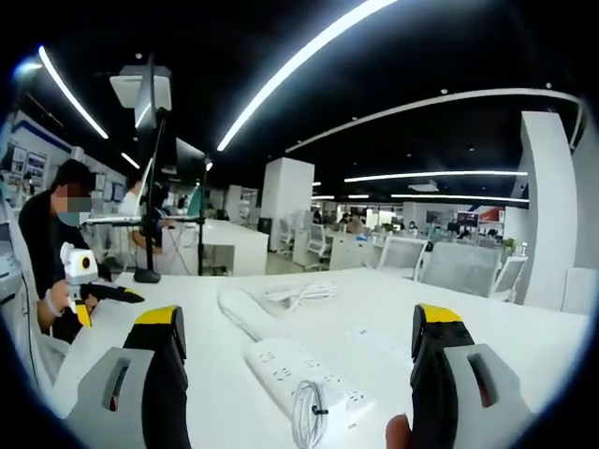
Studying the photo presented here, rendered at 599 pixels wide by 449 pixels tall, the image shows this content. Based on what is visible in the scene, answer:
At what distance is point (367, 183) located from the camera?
488.5cm

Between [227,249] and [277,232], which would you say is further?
[277,232]

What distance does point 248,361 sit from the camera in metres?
0.263

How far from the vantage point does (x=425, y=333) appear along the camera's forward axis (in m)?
0.071

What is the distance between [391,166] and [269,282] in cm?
484.1

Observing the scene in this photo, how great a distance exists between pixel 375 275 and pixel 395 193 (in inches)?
172.30

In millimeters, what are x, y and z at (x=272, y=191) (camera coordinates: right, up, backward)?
(-686, 852, -5118)

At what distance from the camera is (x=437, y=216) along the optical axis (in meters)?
4.176

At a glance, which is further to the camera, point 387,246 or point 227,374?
point 387,246

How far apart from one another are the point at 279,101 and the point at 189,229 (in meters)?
2.405

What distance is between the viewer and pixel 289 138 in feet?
13.679

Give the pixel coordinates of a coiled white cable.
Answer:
[307, 424]

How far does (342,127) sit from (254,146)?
8.265 ft

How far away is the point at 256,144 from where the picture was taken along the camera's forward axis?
4.606 m

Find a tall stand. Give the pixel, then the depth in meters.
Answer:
(150, 187), 0.731 meters

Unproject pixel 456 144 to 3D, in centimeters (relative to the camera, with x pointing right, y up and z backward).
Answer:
(286.9, 144.7, -254.2)

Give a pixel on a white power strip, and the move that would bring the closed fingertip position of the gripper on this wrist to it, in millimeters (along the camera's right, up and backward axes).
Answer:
(293, 377), offset (-19, -155, -83)

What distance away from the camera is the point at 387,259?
1.645 metres

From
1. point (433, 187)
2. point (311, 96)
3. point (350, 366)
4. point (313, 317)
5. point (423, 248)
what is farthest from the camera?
point (433, 187)

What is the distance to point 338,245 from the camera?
305.4cm

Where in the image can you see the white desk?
(215, 412)
